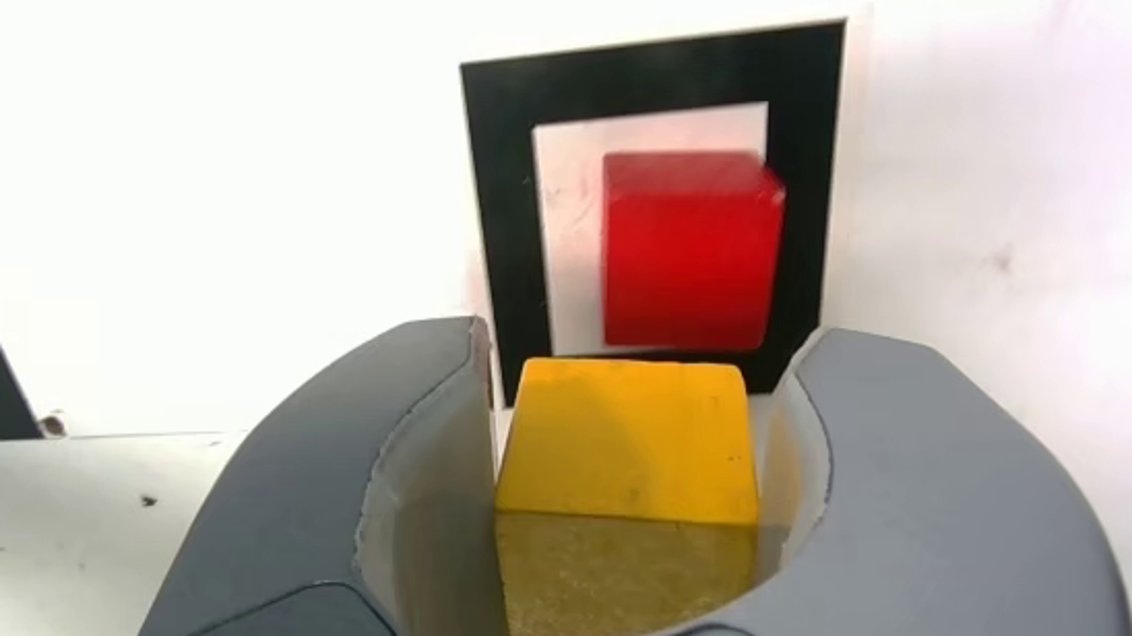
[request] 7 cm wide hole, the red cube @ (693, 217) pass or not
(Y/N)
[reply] Y
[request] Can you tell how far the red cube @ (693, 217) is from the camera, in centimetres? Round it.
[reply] 19 cm
